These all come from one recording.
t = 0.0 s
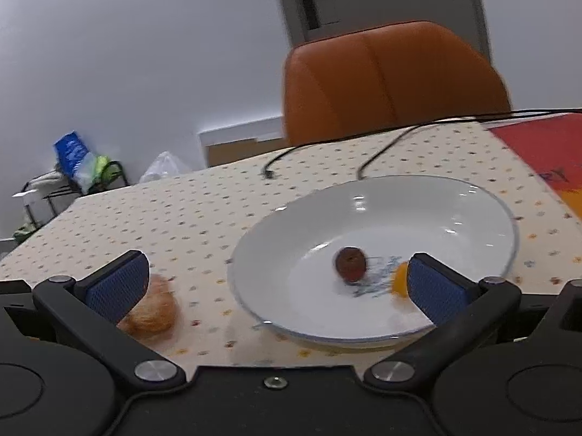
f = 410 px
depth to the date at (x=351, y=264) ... 11 inches
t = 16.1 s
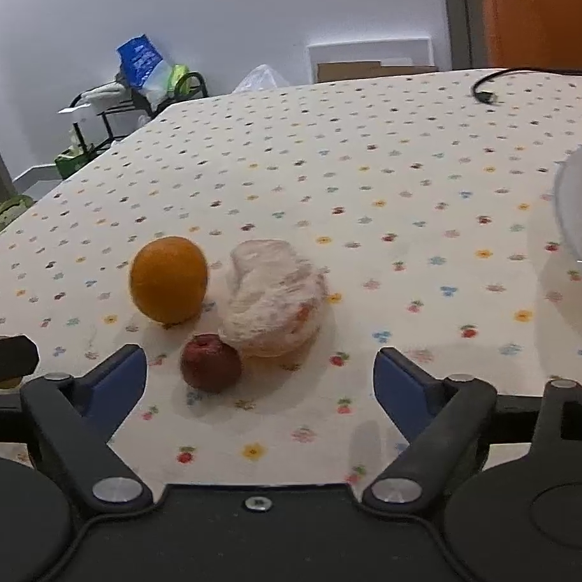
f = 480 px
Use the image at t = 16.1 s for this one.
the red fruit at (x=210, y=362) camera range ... 7 inches
